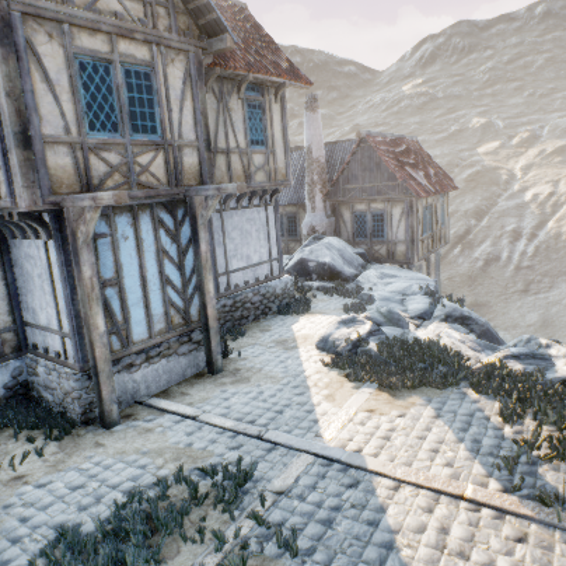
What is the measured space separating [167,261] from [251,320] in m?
4.78

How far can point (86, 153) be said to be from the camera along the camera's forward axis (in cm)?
760

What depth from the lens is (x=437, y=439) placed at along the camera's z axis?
22.9ft

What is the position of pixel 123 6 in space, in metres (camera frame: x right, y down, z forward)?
(-2.88, -5.02, 7.96)

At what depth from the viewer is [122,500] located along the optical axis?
6.16 metres

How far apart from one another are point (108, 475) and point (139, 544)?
1.86m

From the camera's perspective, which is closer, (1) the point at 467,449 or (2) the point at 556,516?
(2) the point at 556,516

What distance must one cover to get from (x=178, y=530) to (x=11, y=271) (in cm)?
634

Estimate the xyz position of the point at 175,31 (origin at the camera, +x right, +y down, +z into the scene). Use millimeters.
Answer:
(-2158, -5075, 8876)

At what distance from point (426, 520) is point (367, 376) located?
11.9 feet

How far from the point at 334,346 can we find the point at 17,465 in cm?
659

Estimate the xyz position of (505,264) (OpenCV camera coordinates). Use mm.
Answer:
(20642, -1829, 41654)

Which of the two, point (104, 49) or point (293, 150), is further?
point (293, 150)

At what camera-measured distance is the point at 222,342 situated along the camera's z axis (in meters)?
11.6

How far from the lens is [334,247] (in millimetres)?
18885

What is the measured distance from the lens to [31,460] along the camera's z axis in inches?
288

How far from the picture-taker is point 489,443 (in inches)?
266

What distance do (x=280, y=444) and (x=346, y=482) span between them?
1316mm

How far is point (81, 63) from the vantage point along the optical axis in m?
7.46

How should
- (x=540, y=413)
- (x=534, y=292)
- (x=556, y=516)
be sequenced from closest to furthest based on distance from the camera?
1. (x=556, y=516)
2. (x=540, y=413)
3. (x=534, y=292)

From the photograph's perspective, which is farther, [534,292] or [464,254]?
[464,254]

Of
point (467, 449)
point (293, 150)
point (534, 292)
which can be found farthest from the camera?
point (534, 292)

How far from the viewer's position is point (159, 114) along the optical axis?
8.73 meters
